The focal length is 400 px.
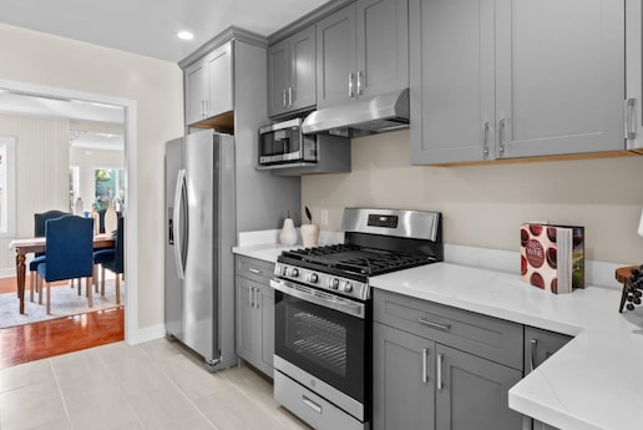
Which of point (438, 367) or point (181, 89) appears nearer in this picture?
point (438, 367)

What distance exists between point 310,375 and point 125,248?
220cm

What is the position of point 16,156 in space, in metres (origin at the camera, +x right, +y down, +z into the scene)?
(-4.79, -0.92, 6.28)

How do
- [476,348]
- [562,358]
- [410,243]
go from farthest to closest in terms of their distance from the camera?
[410,243]
[476,348]
[562,358]

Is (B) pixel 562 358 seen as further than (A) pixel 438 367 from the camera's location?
No

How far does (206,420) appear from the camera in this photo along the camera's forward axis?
2318 mm

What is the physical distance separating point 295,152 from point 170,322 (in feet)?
6.43

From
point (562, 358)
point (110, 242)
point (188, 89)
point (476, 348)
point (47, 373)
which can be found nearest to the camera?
point (562, 358)

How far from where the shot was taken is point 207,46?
10.7 ft

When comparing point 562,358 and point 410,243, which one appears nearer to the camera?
point 562,358

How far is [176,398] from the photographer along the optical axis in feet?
8.44

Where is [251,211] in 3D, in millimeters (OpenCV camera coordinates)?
(-545, -29, 3098)

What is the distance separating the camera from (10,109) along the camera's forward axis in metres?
5.76

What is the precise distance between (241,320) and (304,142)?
1.37 m

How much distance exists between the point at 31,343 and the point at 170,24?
297 centimetres

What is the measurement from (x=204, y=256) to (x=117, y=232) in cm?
222

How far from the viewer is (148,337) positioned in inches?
141

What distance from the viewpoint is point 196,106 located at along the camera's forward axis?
351cm

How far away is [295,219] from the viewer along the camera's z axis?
3364 millimetres

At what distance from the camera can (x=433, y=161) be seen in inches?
79.5

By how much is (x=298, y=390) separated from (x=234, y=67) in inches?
89.7

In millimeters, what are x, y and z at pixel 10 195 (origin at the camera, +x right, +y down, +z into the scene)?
(-4885, -314, 6273)

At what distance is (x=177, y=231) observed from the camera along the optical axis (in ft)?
10.5
